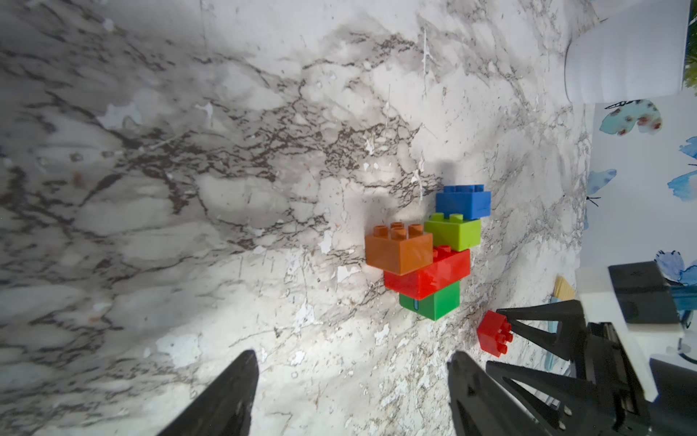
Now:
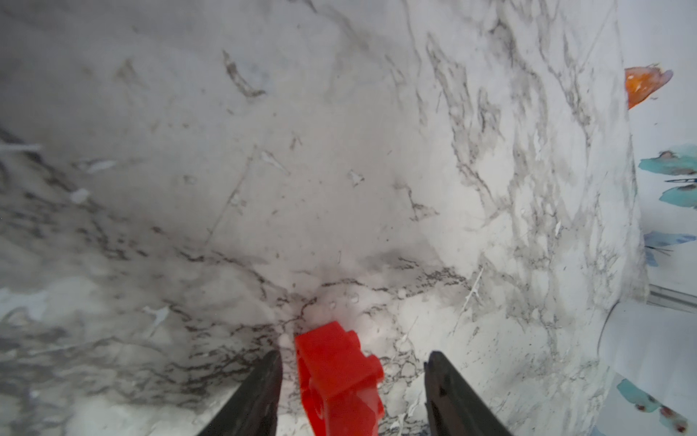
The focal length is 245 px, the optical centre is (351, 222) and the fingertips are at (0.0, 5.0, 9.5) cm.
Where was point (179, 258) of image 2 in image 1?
[195, 62]
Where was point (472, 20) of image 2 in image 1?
out of view
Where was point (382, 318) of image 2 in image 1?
[362, 89]
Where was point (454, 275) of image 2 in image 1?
[403, 41]
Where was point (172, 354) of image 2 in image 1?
[232, 138]
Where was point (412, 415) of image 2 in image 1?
[423, 170]
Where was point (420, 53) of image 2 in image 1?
out of view
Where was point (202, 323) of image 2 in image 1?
[238, 112]
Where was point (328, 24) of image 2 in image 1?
out of view
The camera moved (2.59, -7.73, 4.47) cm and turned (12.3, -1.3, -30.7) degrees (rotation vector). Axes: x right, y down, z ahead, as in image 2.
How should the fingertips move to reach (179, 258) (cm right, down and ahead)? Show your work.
In image 1: (195, 62)
Lens distortion: small
Corrected for the turn = (195, 62) rotated by (-12.3, 1.3, 30.7) degrees = (298, 82)
Shift in y = 82 − 258 = -176 px
Pixels from centre = 82 − 222 = -140 px
Depth = (focal length × move down − pixels from centre × move ahead) ÷ shift = (245 × (-7.73) − (-140) × 4.47) ÷ (-176) = (-1893.85 − (-625.8)) ÷ (-176) = -1268.05 ÷ (-176) = 7.2 cm
Right of the camera = (x − centre x) × depth ÷ focal length = (179 − 351) × 7.2 ÷ 245 = -5.1 cm
Down from the camera = (y − centre y) × depth ÷ focal length = (258 − 222) × 7.2 ÷ 245 = 1.1 cm
Offset = (right, down, depth) − fingertips = (-5.1, 1.1, 7.2) − (0.0, 5.0, 9.5) = (-5.1, -3.9, -2.3) cm
If I closed now, would that point be between the fingertips? no
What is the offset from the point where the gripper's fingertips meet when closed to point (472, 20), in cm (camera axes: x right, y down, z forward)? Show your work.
In image 1: out of view, so can't triangulate
Estimated depth ≈ 12.1 cm
Right of the camera ≈ 6.0 cm
Down from the camera ≈ -9.3 cm
Offset = (right, down, depth) − fingertips = (6.0, -9.3, 12.1) − (0.0, 5.0, 9.5) = (6.0, -14.3, 2.6) cm
If I closed now, would that point be between the fingertips? no
